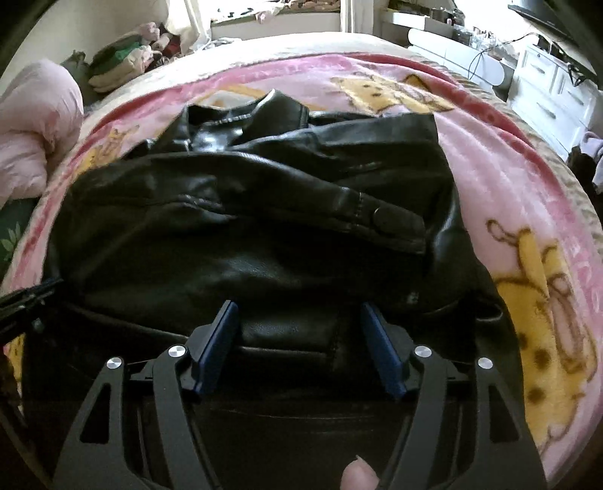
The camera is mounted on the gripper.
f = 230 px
### Farther one, point (250, 322) or point (258, 204)?
Point (258, 204)

### I'd like to know how much farther point (222, 281) is than point (274, 432) from where the camera is. Measure in inches.
Roughly 1.4 inches

### what depth is point (157, 274) at
Measure in inches.
Roughly 4.9 inches

### What's the range from the camera to point (422, 290)? Measure in inches.
Roughly 4.4 inches

